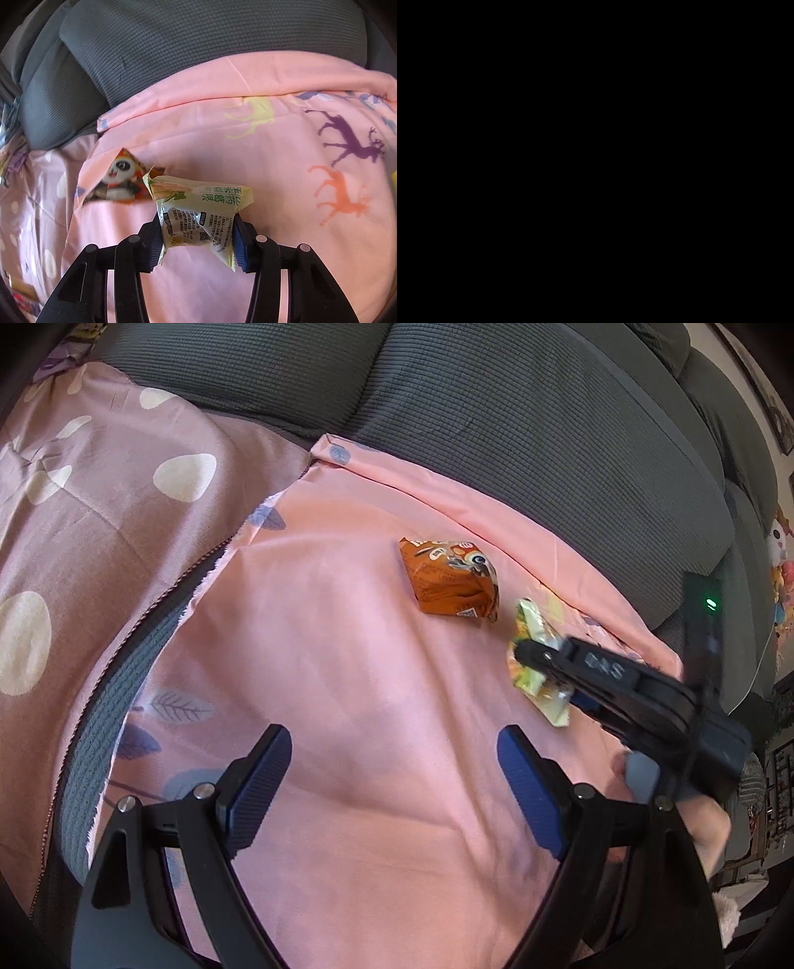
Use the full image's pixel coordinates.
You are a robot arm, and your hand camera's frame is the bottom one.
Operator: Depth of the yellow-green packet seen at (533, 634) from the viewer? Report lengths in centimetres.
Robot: About 19.1 cm.
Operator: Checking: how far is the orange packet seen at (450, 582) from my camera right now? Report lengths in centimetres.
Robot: About 19.4 cm.
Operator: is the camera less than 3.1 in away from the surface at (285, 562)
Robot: No.
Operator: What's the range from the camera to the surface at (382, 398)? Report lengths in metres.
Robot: About 0.279 m.
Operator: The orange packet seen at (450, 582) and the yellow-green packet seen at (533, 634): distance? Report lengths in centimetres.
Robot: About 6.7 cm.
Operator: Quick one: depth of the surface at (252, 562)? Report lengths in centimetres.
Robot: About 18.2 cm.
